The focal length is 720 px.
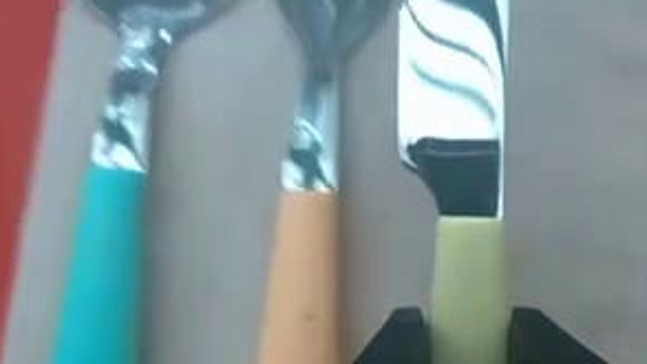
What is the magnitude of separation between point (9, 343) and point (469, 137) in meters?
0.095

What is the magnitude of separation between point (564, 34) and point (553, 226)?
0.114 feet

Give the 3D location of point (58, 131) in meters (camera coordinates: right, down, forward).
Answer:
(-0.052, -0.010, 0.149)

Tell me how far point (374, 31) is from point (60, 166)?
0.220ft

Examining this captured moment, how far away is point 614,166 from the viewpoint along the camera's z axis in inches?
4.66

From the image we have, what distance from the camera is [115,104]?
14.3 cm

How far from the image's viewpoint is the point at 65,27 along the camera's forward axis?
0.505 feet

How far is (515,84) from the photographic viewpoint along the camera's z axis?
12.7 centimetres

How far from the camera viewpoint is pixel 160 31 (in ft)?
0.476

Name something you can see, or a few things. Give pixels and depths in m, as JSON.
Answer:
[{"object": "napkin", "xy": [621, 98], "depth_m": 0.121}, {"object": "knife", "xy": [453, 34], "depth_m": 0.127}, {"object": "spoon", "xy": [135, 34], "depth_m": 0.146}, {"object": "fork", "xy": [319, 45], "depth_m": 0.137}]

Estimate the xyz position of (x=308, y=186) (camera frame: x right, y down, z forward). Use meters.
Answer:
(-0.002, 0.001, 0.130)

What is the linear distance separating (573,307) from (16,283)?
105 mm

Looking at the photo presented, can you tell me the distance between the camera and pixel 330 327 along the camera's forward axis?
0.405 ft

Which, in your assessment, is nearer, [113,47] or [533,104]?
[533,104]

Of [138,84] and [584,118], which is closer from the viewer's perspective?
[584,118]

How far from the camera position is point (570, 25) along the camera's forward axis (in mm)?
125

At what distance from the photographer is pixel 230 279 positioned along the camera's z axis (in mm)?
133
